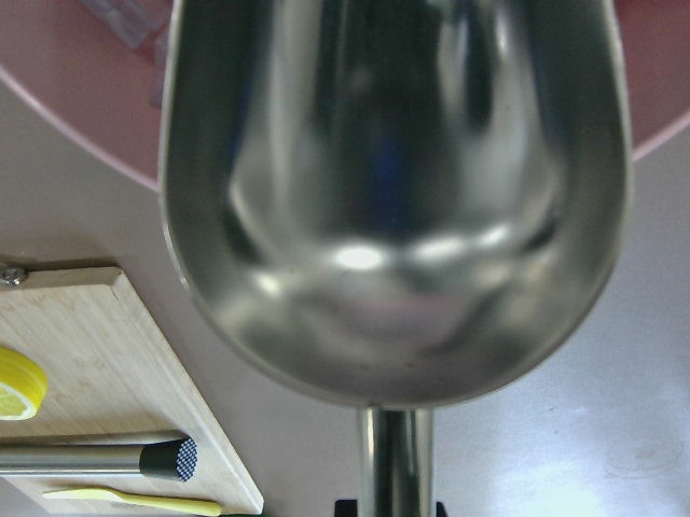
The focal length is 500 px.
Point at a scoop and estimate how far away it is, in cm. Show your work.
Pixel: (396, 177)
Opposite edges: (175, 257), (616, 257)
Span in pixels = 616 - 175 = 441 px
Actual span ~ 11.0 cm
Distance = focal length * actual span / span in pixels = 500 * 11.0 / 441 = 12.5 cm
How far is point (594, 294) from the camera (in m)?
0.131
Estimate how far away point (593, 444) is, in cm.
39.9
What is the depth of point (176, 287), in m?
0.305
